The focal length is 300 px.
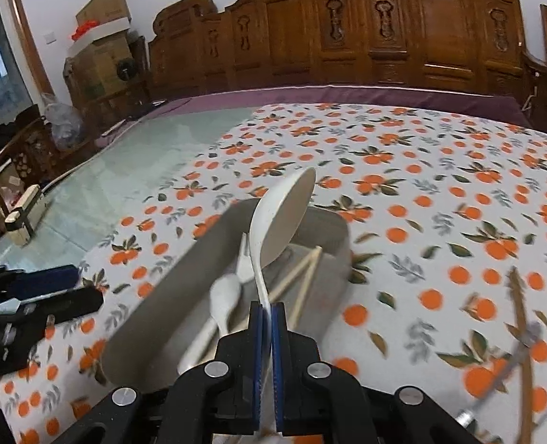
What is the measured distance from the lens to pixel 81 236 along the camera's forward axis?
1.431 ft

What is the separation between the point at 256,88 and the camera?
1.382m

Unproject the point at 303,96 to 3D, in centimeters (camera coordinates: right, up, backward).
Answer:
(11.8, 49.3, -108.2)

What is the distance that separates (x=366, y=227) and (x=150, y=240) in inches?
10.65

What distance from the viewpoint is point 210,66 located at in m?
1.482

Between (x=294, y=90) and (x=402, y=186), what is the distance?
986 millimetres

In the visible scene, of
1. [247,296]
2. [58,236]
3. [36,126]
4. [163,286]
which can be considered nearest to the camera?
[163,286]

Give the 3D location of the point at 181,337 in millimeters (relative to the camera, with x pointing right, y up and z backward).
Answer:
(-82, -103, -240)

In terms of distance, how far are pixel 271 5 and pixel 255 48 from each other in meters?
0.244

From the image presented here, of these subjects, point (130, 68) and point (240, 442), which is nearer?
point (240, 442)

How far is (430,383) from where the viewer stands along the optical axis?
0.164 metres

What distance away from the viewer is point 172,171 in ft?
1.745

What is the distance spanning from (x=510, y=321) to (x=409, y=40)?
3.824 feet

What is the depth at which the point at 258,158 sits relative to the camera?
479mm

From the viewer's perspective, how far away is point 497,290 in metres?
0.201

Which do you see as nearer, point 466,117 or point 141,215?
point 141,215

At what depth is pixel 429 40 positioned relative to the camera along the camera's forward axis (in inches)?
34.92

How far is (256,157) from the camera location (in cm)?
48.1

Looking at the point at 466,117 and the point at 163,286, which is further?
the point at 466,117

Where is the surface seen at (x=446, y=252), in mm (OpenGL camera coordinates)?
(168, -27, -250)

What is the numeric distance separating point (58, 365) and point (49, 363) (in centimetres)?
1.9

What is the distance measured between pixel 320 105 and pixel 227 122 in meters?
0.223

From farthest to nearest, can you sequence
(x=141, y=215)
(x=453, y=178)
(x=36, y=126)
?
(x=36, y=126) > (x=141, y=215) > (x=453, y=178)
